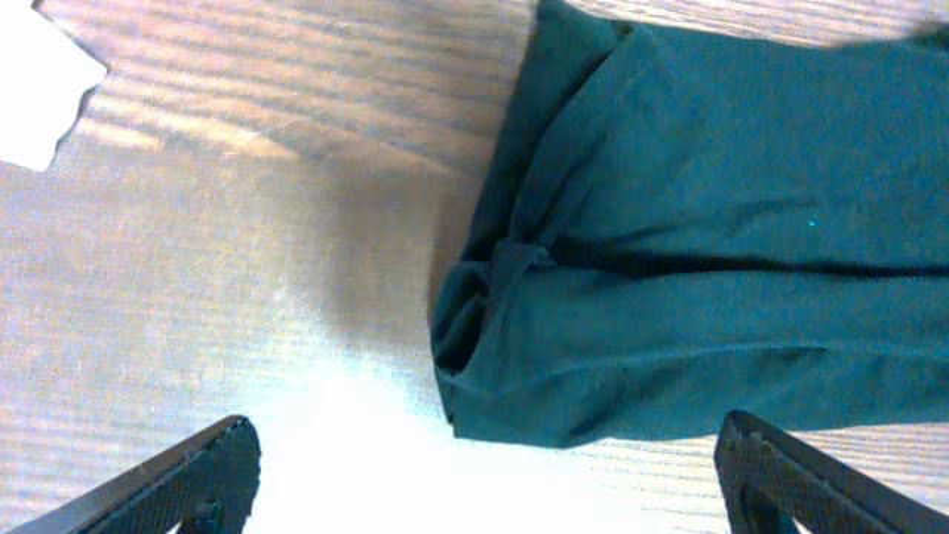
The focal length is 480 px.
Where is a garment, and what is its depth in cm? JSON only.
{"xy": [700, 275], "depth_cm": 23.2}
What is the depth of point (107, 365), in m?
0.203
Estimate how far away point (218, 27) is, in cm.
22.3
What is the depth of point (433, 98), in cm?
23.1
